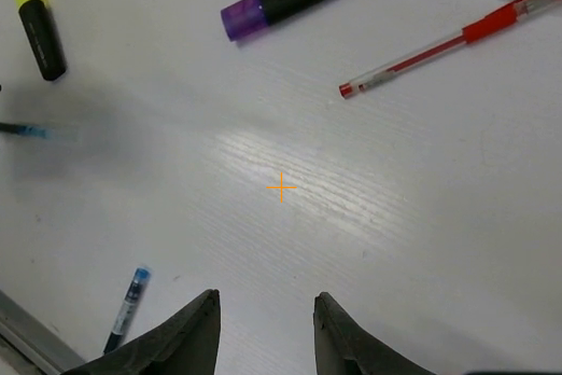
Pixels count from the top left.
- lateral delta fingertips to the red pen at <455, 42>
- 11.7 centimetres right.
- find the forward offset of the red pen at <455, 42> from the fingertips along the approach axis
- 19.3 centimetres.
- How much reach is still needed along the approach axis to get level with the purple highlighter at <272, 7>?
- 24.4 centimetres.
